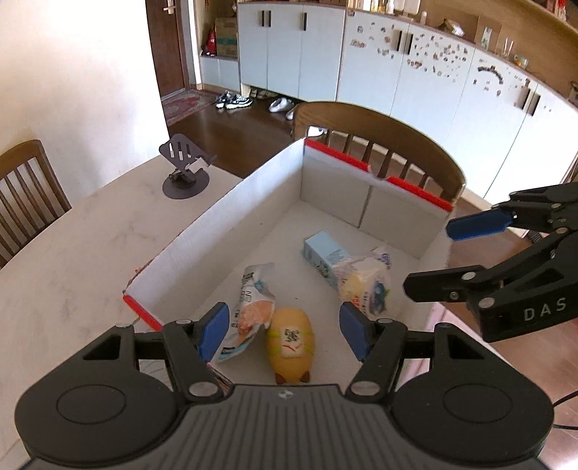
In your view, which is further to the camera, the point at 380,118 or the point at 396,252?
the point at 380,118

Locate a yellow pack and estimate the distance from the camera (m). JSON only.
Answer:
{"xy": [291, 337], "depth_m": 0.238}

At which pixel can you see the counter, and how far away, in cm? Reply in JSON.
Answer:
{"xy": [84, 236], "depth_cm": 36.3}

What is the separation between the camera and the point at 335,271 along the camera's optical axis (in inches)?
11.74

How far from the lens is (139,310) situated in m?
0.189

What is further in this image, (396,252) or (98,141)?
(98,141)

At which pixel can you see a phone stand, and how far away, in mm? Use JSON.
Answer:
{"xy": [184, 169], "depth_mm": 392}

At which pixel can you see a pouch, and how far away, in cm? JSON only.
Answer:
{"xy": [252, 310], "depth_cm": 26.8}

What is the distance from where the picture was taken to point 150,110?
1.032m

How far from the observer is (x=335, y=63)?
1.634 m

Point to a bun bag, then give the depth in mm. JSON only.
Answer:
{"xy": [365, 282], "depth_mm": 260}

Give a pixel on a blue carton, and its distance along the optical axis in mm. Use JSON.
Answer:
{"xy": [322, 256], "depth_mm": 320}

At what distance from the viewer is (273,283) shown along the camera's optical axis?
33.1 cm

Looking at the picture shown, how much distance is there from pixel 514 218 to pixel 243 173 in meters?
1.651

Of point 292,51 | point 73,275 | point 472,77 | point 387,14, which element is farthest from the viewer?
point 292,51

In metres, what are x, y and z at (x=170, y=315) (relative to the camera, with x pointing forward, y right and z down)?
(0.258, -0.122, 0.083)

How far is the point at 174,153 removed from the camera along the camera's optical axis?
1.281 ft

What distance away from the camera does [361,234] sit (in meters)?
0.387

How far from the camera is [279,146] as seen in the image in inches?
74.71

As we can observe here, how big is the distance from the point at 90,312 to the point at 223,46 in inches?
103.17

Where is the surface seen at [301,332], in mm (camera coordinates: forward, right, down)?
(243, 12, 89)

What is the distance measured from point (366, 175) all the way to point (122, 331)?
1.000ft

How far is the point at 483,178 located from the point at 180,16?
3.045 metres
